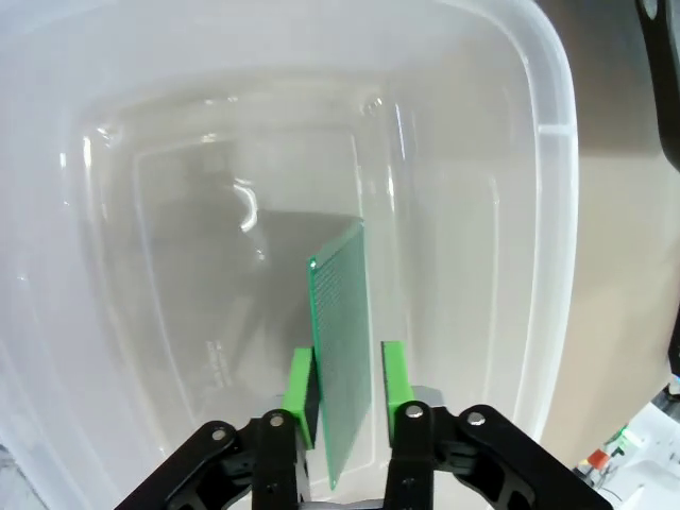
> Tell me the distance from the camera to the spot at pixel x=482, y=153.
16.0 cm.
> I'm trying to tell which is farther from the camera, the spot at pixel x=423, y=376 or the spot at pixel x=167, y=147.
The spot at pixel x=423, y=376.
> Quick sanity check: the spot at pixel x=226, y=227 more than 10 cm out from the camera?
Yes.
